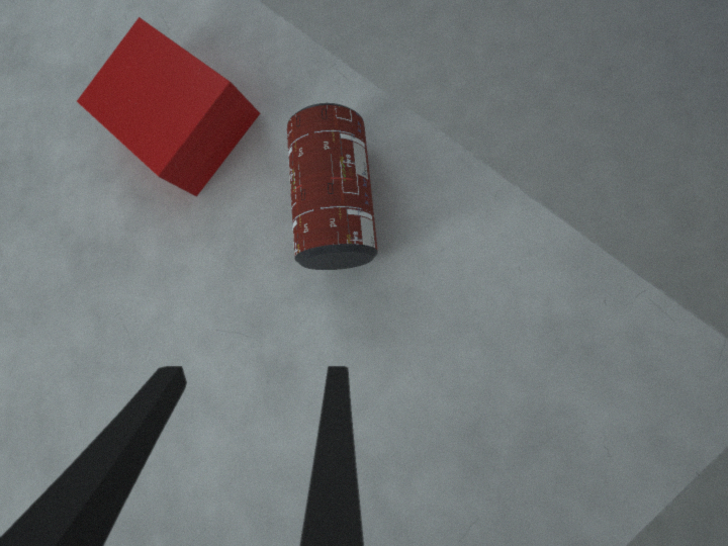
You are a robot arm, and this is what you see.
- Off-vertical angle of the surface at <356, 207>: 38°
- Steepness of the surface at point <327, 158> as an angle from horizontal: 17°
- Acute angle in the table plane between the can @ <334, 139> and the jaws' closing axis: 84°
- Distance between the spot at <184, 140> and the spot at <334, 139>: 14.9cm
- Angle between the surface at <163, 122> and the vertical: 90°
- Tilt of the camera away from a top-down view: 19°
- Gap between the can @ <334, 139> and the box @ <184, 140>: 7.2cm
